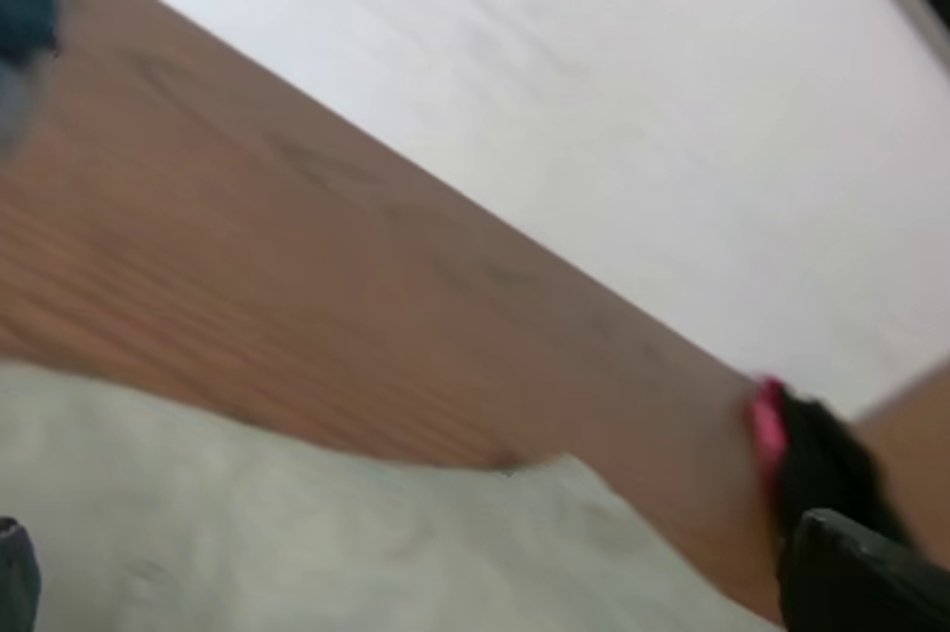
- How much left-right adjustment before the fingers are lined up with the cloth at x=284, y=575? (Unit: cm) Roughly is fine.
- 5 centimetres left
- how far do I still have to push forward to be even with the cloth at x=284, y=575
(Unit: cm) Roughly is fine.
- Approximately 14 centimetres
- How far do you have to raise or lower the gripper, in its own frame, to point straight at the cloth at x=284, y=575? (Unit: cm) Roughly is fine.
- 16 centimetres down
